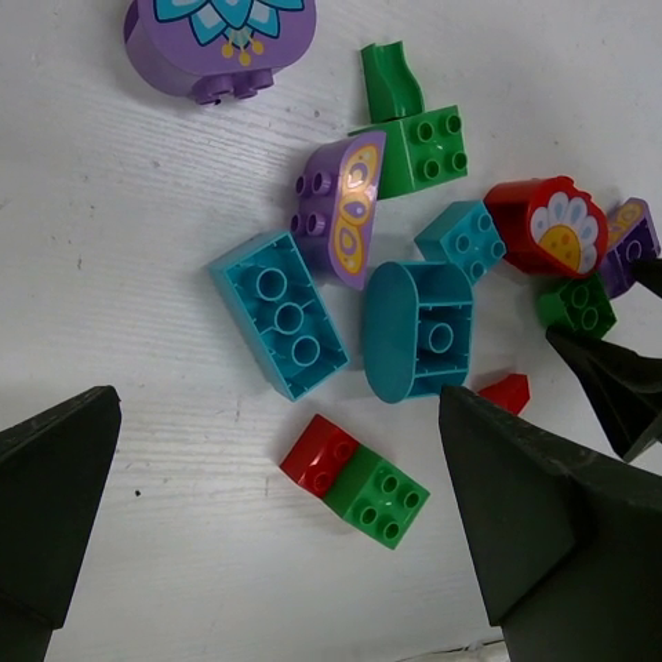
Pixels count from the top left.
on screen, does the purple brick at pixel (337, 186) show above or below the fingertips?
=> Above.
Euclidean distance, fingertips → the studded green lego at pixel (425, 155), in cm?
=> Around 14.5 cm.
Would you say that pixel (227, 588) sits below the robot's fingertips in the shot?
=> Yes.
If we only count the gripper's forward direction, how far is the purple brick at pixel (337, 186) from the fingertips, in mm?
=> Around 94 mm.
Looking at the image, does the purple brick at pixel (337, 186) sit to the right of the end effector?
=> Yes.
